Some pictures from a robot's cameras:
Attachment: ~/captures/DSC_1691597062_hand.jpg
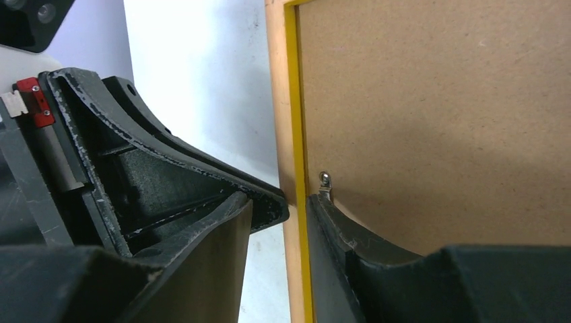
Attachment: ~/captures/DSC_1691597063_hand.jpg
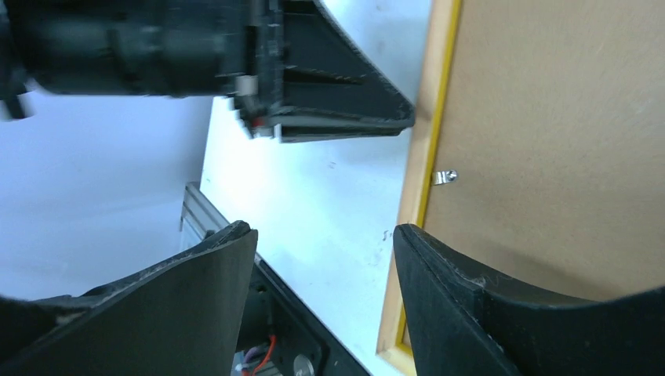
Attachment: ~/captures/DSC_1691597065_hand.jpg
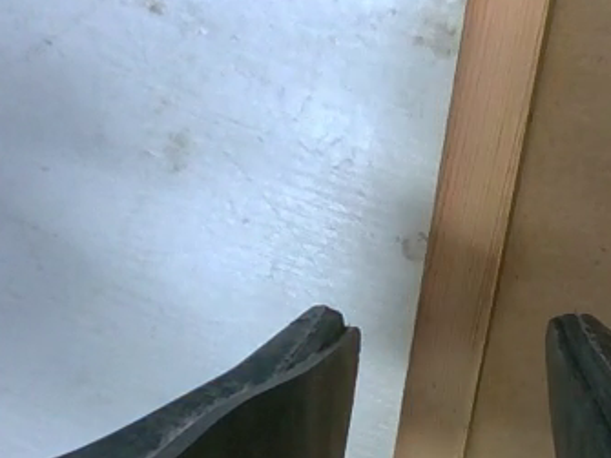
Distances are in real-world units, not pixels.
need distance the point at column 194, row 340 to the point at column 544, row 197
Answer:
92 mm
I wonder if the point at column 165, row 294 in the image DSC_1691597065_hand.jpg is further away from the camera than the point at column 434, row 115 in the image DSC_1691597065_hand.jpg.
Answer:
yes
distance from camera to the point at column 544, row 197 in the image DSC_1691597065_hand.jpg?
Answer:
158 mm
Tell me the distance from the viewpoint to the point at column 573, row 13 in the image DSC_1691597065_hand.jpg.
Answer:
147 mm
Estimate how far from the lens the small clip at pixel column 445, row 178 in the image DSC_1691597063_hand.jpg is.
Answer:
222 mm
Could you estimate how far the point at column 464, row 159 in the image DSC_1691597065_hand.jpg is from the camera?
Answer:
161 mm
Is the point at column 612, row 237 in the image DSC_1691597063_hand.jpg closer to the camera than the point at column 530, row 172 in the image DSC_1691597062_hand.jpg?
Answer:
no
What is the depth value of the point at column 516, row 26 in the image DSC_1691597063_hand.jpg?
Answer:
190 mm
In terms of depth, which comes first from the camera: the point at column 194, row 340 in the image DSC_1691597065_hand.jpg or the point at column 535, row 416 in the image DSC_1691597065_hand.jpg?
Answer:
the point at column 535, row 416 in the image DSC_1691597065_hand.jpg
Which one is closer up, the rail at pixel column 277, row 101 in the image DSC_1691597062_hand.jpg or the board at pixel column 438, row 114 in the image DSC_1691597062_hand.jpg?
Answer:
the board
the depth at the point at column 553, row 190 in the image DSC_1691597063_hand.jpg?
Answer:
175 mm
